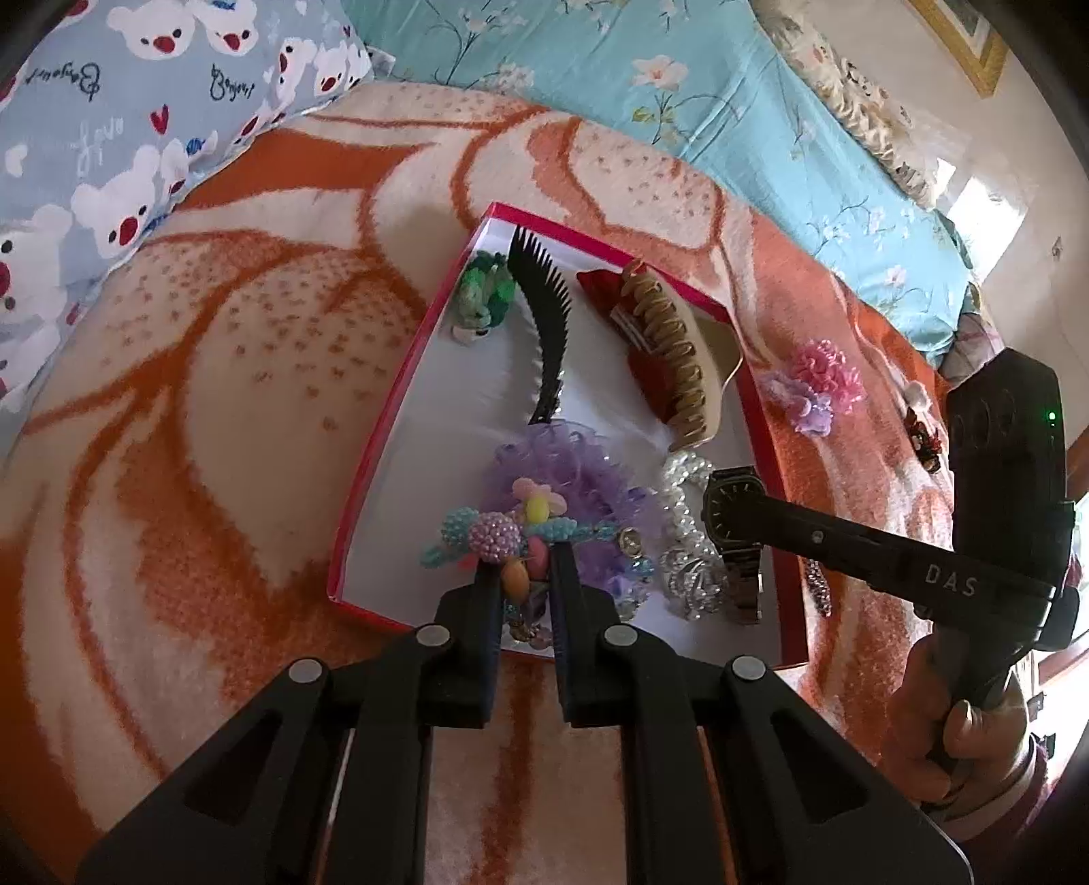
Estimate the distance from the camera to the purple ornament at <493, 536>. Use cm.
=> Roughly 10.9cm.
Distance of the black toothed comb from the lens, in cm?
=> Roughly 21.9cm.
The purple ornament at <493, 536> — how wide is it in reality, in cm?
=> Roughly 1.4cm.
